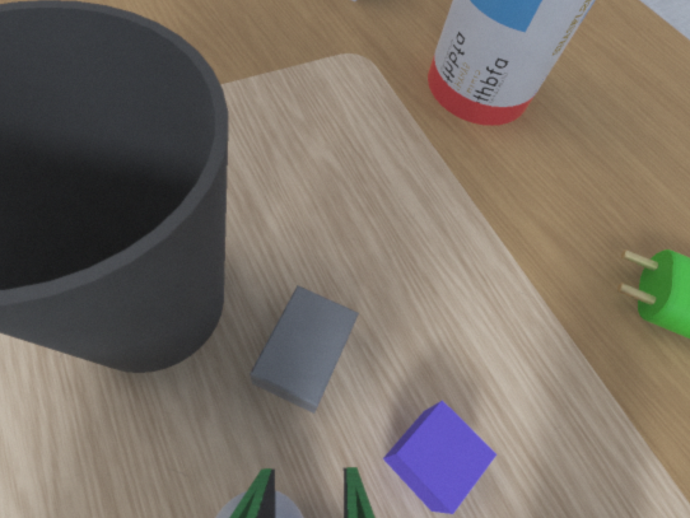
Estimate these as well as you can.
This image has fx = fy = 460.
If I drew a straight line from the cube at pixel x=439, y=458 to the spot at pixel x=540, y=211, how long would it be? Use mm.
Straight line: 142 millimeters.
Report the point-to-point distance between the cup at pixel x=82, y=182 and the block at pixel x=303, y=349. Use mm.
About 99 millimeters apart.
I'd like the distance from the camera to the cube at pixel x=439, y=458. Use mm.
Approximately 158 millimeters.
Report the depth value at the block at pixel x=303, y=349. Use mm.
Close to 174 millimeters.
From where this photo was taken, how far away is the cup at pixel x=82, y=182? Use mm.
It's about 164 millimeters away.
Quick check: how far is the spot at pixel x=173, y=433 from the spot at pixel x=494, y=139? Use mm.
My estimate is 216 millimeters.
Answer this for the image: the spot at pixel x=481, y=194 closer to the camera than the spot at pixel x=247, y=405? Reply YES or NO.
NO.
